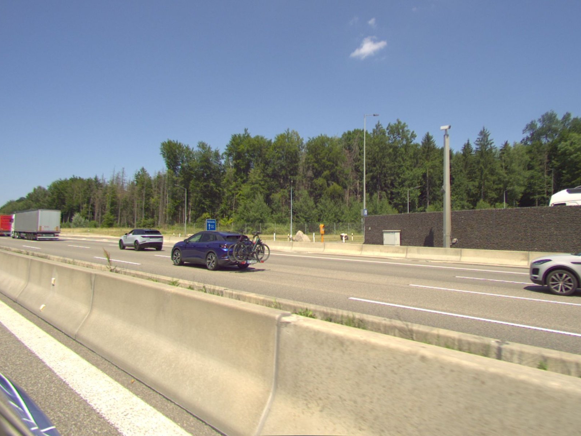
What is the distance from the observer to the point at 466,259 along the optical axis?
68.8ft

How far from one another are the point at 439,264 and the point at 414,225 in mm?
7082

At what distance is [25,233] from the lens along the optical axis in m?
52.7

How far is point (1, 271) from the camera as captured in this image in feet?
29.5

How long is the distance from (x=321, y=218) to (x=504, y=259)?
5329cm

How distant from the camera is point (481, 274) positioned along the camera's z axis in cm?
1569

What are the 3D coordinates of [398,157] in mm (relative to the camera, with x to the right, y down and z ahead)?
(22609, -12165, 74541)

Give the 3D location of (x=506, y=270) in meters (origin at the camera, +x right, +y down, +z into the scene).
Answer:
(10.83, 2.55, 17.68)

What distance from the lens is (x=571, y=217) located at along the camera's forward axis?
20.6 m

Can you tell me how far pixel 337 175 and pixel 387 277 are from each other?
2450 inches

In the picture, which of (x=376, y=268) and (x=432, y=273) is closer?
(x=432, y=273)

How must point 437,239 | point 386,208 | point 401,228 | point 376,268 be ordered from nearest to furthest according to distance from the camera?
point 376,268 → point 437,239 → point 401,228 → point 386,208

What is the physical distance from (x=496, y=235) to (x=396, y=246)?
24.2ft

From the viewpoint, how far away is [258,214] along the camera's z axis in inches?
2781

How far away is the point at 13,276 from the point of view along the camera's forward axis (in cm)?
816

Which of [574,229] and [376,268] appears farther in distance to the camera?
[574,229]

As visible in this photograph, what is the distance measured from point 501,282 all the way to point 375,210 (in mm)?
60329

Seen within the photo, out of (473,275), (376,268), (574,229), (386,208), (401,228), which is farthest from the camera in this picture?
(386,208)

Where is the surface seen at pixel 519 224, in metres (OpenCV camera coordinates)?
(14.59, 0.40, 22.42)

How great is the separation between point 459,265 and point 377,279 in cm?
966

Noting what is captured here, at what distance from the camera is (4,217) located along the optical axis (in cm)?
6616

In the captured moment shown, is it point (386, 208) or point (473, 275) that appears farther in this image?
point (386, 208)

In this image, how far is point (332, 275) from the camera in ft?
47.8
